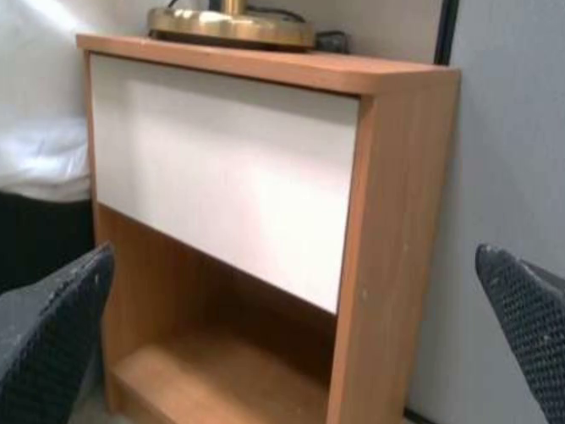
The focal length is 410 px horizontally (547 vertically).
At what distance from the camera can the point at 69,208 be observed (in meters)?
0.547

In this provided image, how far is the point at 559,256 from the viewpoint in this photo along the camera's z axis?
0.567m

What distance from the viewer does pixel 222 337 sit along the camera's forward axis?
0.730 m

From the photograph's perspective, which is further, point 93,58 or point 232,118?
point 93,58

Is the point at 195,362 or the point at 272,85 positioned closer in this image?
the point at 272,85

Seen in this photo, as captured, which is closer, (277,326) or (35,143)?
(35,143)

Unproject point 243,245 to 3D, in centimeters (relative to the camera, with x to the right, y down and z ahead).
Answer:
(-3.9, 2.5, 40.5)

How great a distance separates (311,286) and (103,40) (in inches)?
12.18

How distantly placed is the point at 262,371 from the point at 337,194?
1.299 feet

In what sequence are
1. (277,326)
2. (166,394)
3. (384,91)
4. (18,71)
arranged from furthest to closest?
(277,326), (166,394), (18,71), (384,91)

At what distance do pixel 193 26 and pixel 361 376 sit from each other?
34.8 cm

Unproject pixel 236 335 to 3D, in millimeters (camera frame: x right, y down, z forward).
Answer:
(-84, 169, 735)

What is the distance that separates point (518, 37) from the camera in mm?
550

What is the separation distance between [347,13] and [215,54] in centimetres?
36.5

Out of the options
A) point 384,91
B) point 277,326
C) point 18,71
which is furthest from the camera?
point 277,326

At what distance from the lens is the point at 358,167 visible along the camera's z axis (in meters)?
0.325

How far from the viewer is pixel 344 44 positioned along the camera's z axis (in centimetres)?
67.0

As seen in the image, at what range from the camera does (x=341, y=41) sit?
2.194 feet

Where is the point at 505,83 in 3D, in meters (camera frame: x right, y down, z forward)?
(0.295, -0.127, 0.566)

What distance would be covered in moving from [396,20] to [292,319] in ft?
1.412

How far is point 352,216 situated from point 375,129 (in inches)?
2.14

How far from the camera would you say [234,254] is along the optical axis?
414 mm

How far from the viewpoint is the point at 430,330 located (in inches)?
26.99
